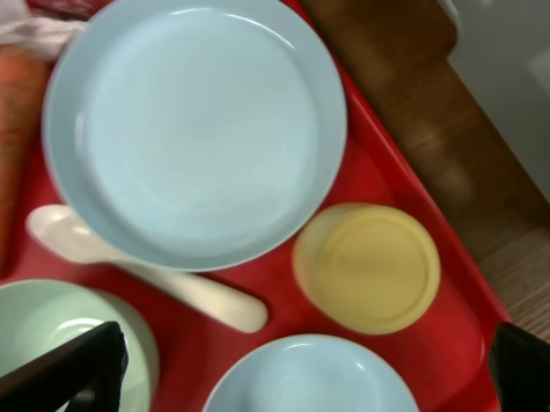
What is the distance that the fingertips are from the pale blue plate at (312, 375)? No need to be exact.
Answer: The gap is 0.16 m.
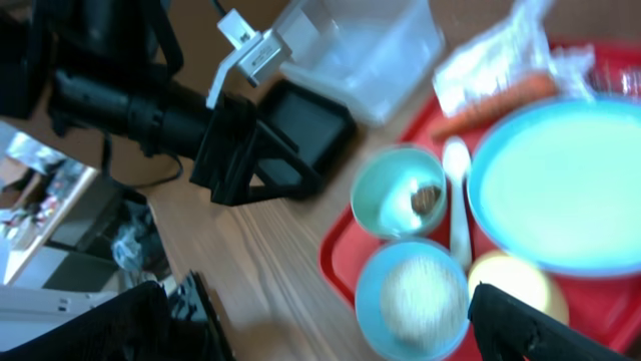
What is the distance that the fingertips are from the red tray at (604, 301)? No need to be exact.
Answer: The gap is 0.31 m.
